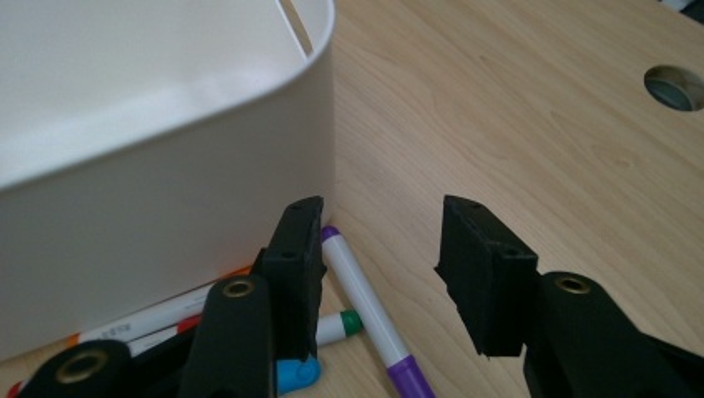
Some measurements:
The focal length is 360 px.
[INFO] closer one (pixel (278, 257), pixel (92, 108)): pixel (278, 257)
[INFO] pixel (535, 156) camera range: 262 mm
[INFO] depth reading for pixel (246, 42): 261 mm
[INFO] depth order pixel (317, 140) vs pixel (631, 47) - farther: pixel (631, 47)
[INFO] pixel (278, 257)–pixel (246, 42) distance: 234 mm
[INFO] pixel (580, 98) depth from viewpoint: 284 mm
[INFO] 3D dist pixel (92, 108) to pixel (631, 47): 440 mm
